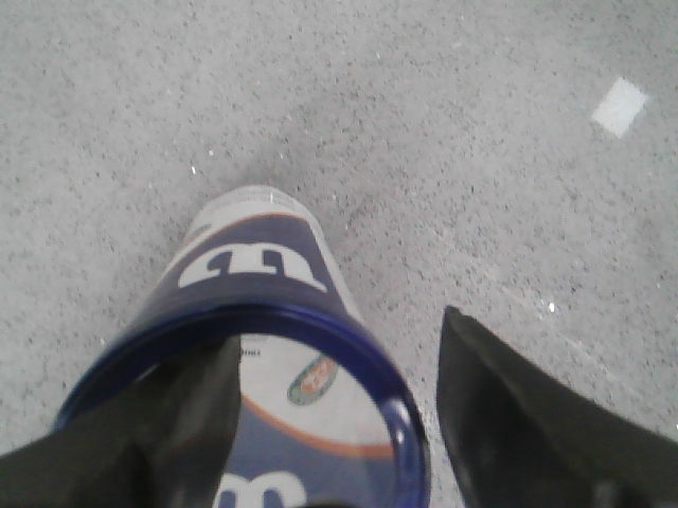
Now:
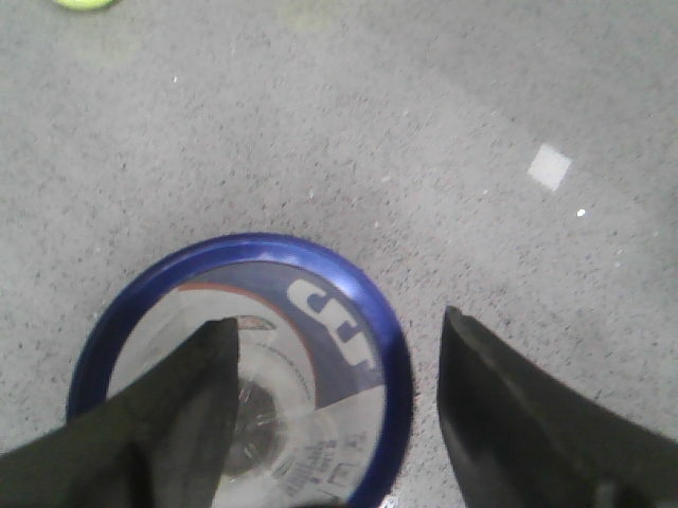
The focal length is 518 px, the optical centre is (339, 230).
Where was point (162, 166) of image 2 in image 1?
[231, 18]
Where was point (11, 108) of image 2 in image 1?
out of view
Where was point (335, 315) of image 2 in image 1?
moved
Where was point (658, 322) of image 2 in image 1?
out of view
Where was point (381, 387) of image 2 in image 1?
moved
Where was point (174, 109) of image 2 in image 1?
out of view
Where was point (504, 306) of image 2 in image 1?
[571, 181]
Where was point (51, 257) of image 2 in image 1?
[125, 98]
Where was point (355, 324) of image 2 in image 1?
moved
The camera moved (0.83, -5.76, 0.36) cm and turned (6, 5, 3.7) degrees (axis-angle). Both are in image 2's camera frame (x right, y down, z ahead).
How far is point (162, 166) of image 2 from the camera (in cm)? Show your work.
Same point in image 1: (231, 18)
Lens distortion: small
Without the rotation = (231, 18) rotated by (-6, -5, -3.7) degrees = (176, 84)
Parallax in y = 84 - 166 = -82 px
Pixels from centre = 84 - 230 = -146 px
Depth = (focal length · move down - pixels from centre · move ahead) / parallax = (518 · (-5.76) - (-146) · 0.36) / (-82) = (-2983.68 - (-52.56)) / (-82) = -2931.12 / (-82) = 35.7 cm
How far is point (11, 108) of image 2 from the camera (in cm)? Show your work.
Same point in image 1: out of view, so can't triangulate
Depth ≈ 35.6 cm
